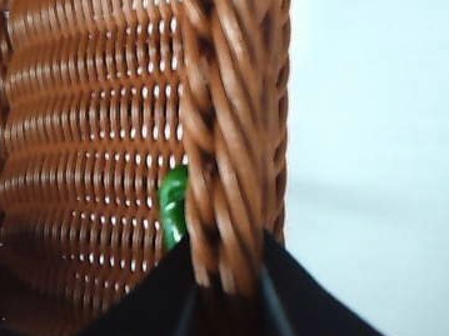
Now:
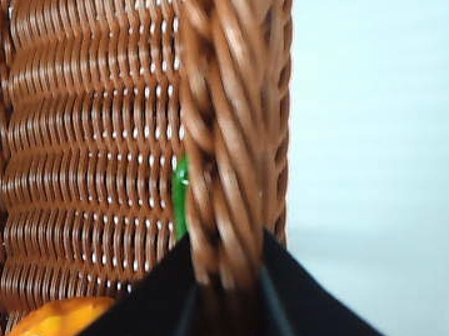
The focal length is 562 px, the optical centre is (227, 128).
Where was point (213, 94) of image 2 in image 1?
moved
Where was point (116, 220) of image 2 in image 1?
moved
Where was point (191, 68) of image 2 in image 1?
moved
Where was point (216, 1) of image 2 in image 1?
moved
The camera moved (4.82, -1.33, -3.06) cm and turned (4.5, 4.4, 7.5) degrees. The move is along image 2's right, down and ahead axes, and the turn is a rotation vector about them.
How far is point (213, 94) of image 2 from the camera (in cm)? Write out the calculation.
Same point in image 1: it moved, so can't triangulate
Depth by eye ≈ 10.4 cm
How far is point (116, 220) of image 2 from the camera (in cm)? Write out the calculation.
Same point in image 1: it moved, so can't triangulate
Depth by eye ≈ 21.4 cm
